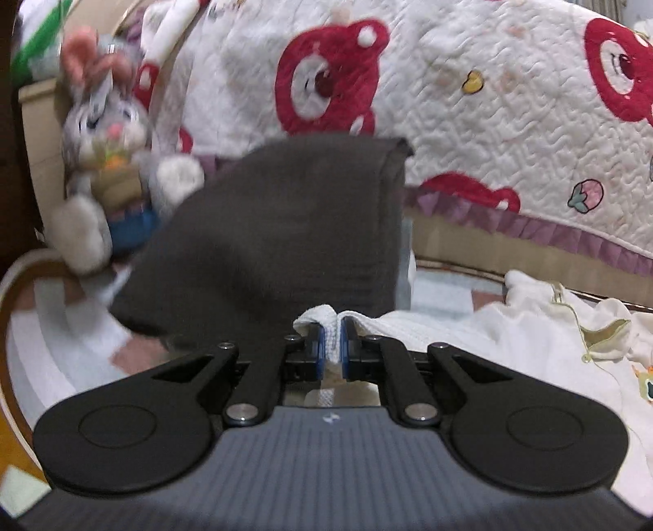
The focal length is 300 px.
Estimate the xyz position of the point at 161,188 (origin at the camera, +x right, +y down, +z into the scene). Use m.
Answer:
(-0.296, -0.115, 0.470)

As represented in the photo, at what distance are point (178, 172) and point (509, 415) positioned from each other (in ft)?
1.847

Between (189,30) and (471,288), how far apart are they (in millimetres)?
792

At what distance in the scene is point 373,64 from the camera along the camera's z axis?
42.8 cm

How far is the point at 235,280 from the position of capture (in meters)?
0.193

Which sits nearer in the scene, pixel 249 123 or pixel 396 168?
pixel 396 168

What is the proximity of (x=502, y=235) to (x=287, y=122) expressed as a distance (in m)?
0.444

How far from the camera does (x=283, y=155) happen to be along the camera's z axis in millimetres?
328

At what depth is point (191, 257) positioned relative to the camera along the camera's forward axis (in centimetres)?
20.9

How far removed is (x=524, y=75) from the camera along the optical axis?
1.172ft

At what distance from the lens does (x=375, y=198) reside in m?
0.234

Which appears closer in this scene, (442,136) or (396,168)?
(396,168)

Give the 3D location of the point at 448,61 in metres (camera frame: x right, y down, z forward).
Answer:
(0.192, -0.310, 0.392)

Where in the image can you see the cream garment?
[469,339]

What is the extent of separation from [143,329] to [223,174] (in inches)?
7.94

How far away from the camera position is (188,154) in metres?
0.525

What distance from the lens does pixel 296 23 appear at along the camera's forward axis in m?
0.443

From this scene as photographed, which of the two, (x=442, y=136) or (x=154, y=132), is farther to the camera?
(x=154, y=132)
